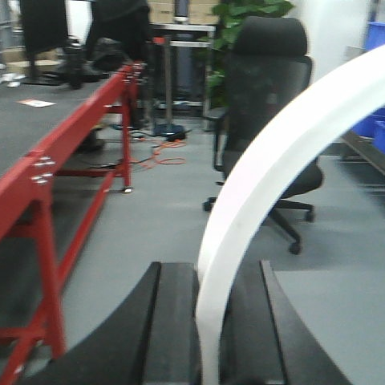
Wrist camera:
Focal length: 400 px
Need the farther of the spot at (262,185) and the spot at (74,324) from the camera. Answer: The spot at (74,324)
Need the farther of the spot at (273,366) and the spot at (276,49) from the camera. Answer: The spot at (276,49)
Need the farther of the white curved PVC pipe at (291,136) and the spot at (9,192) from the camera. Answer: The spot at (9,192)
Need the farther of the spot at (104,325) and the spot at (3,64) from the camera. Answer: The spot at (3,64)
Taking depth into account, what's the distance between the white curved PVC pipe at (291,136) and the spot at (3,64) (centimetres)? Round it. Answer: 247 cm
distance from the spot at (74,324) to the spot at (104,325) (centimetres)? Round it. Answer: 165 cm
